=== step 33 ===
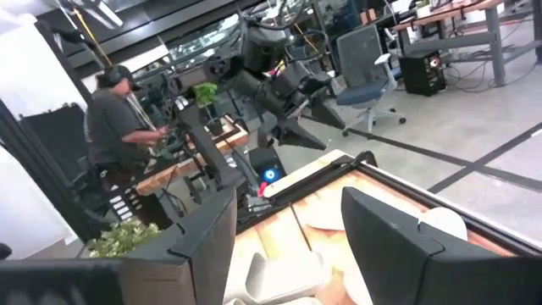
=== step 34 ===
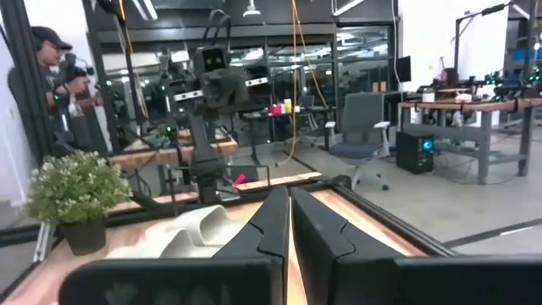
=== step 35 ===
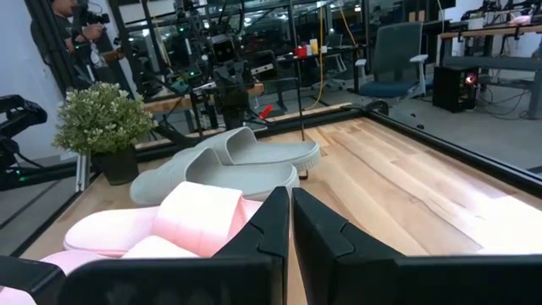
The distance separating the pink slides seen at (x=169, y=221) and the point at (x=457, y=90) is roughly 12.4 ft.
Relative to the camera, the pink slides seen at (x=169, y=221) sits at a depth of 0.8 ft.
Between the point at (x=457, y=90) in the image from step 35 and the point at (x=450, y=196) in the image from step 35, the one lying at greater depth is the point at (x=457, y=90) in the image from step 35.
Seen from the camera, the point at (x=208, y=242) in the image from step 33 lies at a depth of 0.2 ft.
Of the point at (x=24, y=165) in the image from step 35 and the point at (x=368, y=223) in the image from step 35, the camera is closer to the point at (x=368, y=223) in the image from step 35.
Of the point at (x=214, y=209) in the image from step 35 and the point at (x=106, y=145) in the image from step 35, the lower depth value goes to the point at (x=214, y=209) in the image from step 35.
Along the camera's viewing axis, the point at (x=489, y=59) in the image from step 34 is 12.2 ft out.
